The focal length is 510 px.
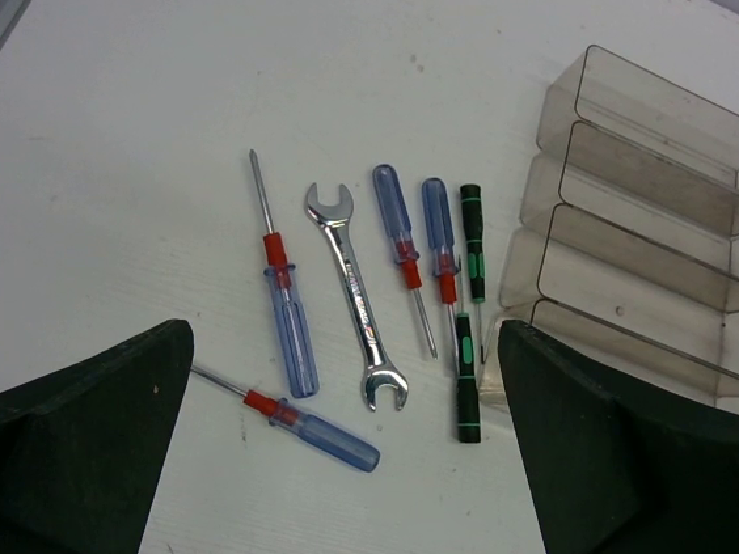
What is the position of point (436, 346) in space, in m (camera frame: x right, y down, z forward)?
(0.052, 0.054, 0.397)

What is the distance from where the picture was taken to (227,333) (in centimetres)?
36.1

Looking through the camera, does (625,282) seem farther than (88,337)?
Yes

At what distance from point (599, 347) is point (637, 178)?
16.4 centimetres

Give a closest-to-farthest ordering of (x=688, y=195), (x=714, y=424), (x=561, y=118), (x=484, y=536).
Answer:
(x=714, y=424), (x=484, y=536), (x=561, y=118), (x=688, y=195)

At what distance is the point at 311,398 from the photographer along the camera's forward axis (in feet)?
1.196

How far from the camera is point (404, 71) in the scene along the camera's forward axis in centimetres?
45.0

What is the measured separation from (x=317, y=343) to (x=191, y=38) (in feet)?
0.872

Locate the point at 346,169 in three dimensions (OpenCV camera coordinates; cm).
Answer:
(-1.9, -8.7, 41.3)

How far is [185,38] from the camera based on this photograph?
0.407 metres

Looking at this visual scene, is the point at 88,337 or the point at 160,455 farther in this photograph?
the point at 88,337

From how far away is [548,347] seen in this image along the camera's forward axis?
11.6 centimetres

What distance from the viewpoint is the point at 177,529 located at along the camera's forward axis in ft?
1.065

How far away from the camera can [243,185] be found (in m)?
0.389

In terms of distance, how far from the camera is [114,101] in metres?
0.380

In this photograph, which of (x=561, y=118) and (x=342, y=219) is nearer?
(x=342, y=219)

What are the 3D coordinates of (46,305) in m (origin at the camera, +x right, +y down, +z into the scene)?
(-0.216, 0.019, 0.336)

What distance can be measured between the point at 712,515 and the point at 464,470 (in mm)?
339

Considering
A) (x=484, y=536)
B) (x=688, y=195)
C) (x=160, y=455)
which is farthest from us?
(x=688, y=195)

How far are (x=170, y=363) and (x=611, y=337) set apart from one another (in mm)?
387

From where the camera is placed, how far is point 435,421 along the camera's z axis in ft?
1.255

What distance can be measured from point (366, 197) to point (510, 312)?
14.9cm

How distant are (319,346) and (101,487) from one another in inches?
10.88
